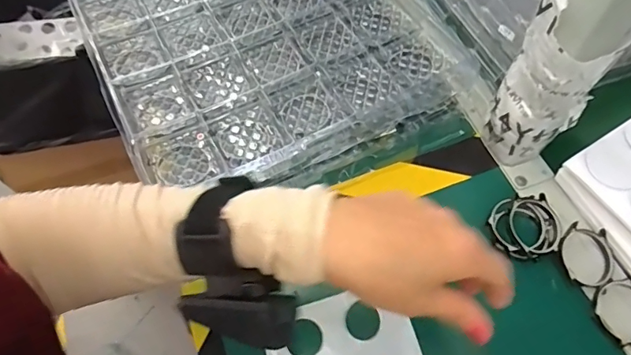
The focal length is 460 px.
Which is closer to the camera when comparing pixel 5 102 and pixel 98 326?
pixel 5 102

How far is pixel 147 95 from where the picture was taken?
42.5cm

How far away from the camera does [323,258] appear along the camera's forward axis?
223 millimetres

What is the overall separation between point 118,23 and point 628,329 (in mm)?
536

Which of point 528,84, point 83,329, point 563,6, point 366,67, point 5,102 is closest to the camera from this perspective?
point 563,6

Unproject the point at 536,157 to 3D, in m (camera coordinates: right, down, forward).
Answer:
(0.205, -0.019, 0.426)

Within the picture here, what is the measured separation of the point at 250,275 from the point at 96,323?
0.97m

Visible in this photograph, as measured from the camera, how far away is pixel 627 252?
1.197ft

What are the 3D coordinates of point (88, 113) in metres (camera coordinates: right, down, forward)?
(-0.365, -0.102, 0.738)

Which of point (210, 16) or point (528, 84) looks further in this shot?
point (210, 16)

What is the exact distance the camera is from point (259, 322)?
0.26 metres

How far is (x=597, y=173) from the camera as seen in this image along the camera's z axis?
14.56 inches

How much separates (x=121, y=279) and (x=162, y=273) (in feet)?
0.11

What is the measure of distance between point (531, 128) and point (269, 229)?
255mm

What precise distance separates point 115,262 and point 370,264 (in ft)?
0.49

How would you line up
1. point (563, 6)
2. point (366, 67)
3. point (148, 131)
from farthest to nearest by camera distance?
1. point (366, 67)
2. point (148, 131)
3. point (563, 6)

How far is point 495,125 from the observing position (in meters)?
0.40

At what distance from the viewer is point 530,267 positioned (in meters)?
0.38

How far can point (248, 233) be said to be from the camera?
0.23m

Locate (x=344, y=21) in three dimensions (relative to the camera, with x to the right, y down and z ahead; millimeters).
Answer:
(30, -161, 476)

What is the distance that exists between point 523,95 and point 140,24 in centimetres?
37.0

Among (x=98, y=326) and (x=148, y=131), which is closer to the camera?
(x=148, y=131)

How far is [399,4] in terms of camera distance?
474 mm
